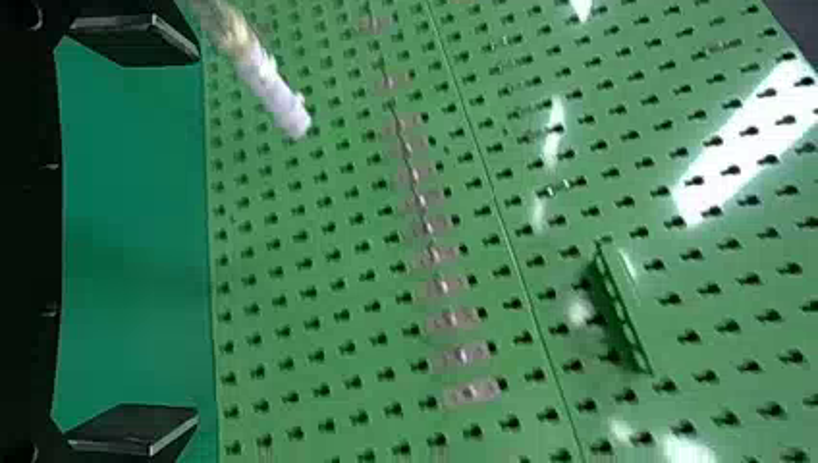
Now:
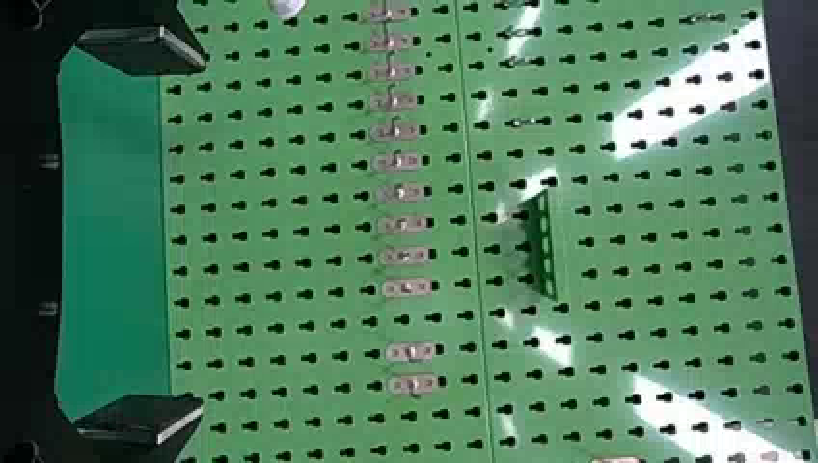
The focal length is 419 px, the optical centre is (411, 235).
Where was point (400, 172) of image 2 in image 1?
[439, 267]
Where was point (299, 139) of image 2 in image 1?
[335, 252]
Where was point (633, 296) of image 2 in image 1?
[757, 356]
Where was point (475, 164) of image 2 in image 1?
[517, 242]
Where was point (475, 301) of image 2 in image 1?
[556, 397]
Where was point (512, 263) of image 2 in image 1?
[587, 341]
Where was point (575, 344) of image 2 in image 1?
[701, 432]
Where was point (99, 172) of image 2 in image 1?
[147, 318]
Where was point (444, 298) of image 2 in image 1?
[517, 398]
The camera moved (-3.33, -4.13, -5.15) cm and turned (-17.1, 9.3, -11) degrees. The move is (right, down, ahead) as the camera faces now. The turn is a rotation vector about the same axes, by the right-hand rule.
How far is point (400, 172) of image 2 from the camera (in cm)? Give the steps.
In image 1: (439, 267)
Lens distortion: small
Corrected for the turn = (439, 267) rotated by (17.1, -9.3, 11) degrees = (376, 139)
Disparity in y = 139 - 172 = -33 px
Pixels from centre = 139 - 235 = -96 px
Depth = (focal length * move down - pixels from centre * move ahead) / disparity = (419 * (-4.13) - (-96) * (-5.15)) / (-33) = (-1730.47 - 494.4) / (-33) = -2224.87 / (-33) = 67.4 cm
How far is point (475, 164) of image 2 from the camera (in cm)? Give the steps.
In image 1: (517, 242)
Lens distortion: small
Corrected for the turn = (517, 242) rotated by (17.1, -9.3, 11) degrees = (458, 130)
Disparity in y = 130 - 164 = -34 px
Pixels from centre = 130 - 235 = -105 px
Depth = (focal length * move down - pixels from centre * move ahead) / disparity = (419 * (-4.13) - (-105) * (-5.15)) / (-34) = (-1730.47 - 540.75) / (-34) = -2271.22 / (-34) = 66.8 cm
